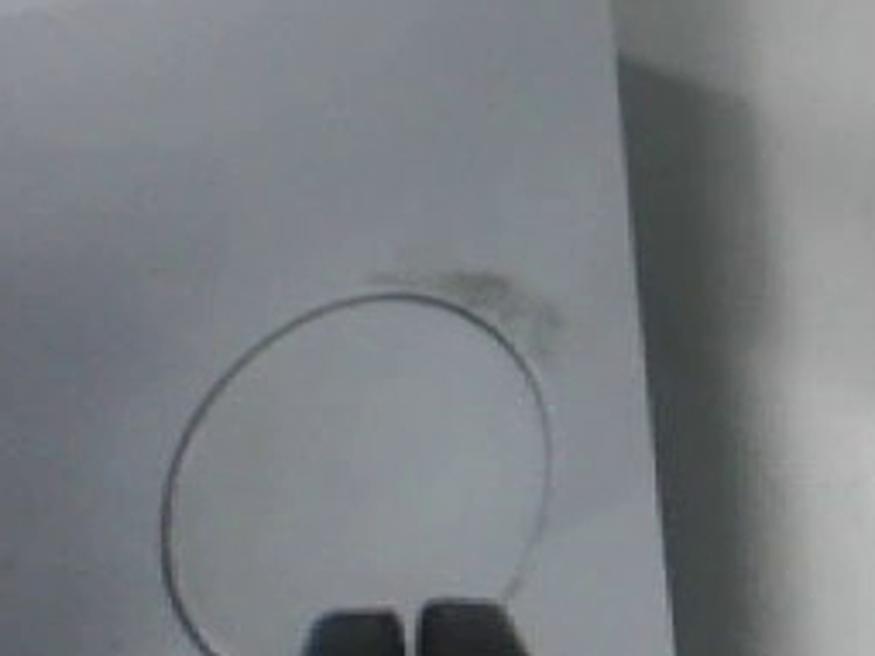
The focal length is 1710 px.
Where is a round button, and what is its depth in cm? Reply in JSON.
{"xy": [358, 468], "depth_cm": 13.7}
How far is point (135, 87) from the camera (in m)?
0.121
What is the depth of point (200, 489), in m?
0.131
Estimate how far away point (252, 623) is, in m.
0.137
